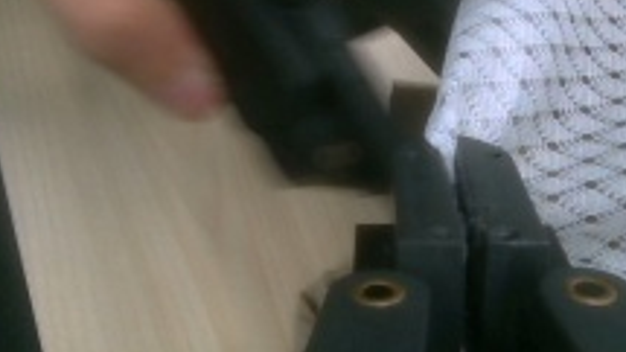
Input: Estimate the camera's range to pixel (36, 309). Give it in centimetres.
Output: 22.1 centimetres.
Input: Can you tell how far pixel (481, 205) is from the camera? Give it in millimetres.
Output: 85 millimetres.
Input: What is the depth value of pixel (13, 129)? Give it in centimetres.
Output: 24.3 centimetres.
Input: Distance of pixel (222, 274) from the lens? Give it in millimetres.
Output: 222 millimetres.
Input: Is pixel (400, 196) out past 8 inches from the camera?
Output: No.
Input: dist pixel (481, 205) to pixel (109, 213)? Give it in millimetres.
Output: 173 millimetres.
